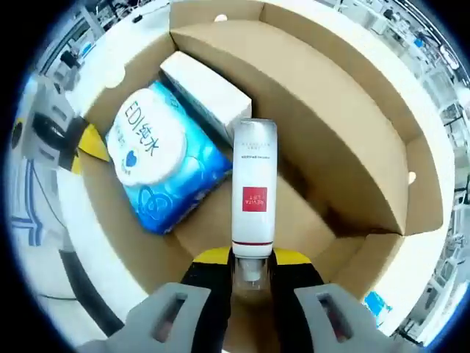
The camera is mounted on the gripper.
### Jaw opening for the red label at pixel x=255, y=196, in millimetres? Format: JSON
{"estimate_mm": 14}

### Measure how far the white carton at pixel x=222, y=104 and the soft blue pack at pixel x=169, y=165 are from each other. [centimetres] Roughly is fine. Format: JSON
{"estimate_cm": 6}

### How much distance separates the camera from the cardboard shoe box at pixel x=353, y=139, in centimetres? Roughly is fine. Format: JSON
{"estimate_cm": 8}

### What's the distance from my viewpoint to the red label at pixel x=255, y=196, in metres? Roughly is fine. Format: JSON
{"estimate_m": 0.10}

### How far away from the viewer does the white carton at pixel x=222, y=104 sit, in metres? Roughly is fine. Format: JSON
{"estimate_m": 0.10}

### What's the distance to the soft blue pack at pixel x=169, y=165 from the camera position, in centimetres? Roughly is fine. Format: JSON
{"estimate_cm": 10}

